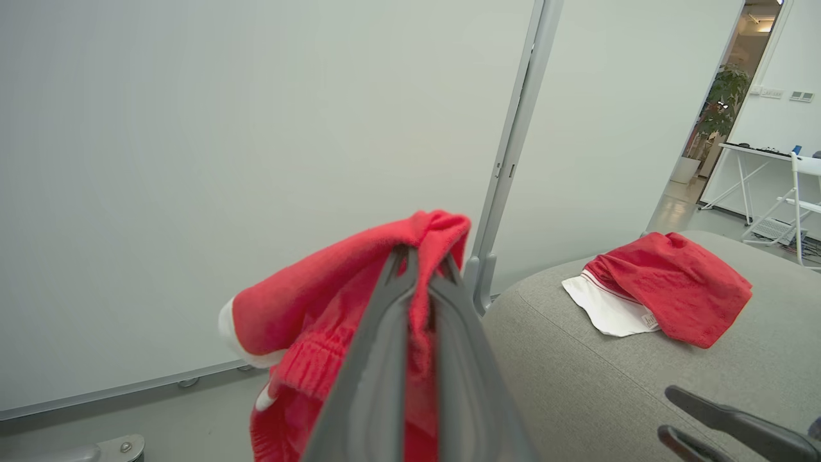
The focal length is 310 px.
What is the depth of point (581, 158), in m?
0.925
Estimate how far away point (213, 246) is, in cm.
51.0
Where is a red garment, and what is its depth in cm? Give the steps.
Position in the image: (659, 270)
Edges: (648, 308), (697, 244)
Apparent size = √((697 - 648)² + (308 - 244)²) = 81 px
Actual size ≈ 12.4 cm
Distance from the camera = focal length × actual size / apparent size = 310 × 12.4 / 81 = 47.5 cm
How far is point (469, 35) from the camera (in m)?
0.586
